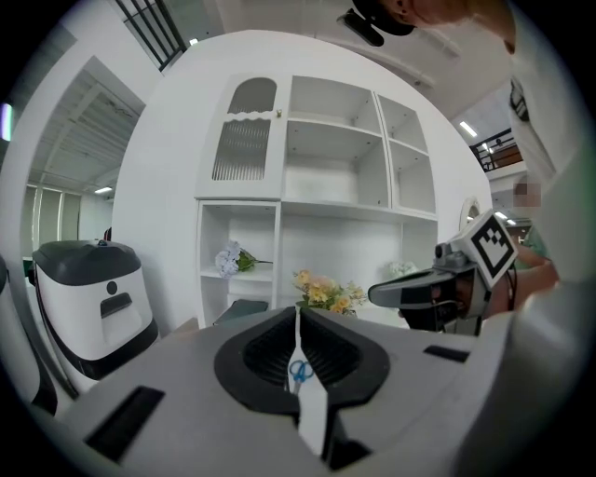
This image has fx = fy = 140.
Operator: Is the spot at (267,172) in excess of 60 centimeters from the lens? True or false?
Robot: False
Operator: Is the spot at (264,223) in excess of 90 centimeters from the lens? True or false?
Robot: False
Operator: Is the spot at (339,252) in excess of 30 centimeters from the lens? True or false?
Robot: True
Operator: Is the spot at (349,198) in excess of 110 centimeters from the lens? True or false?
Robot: False
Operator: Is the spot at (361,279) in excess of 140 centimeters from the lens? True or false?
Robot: False
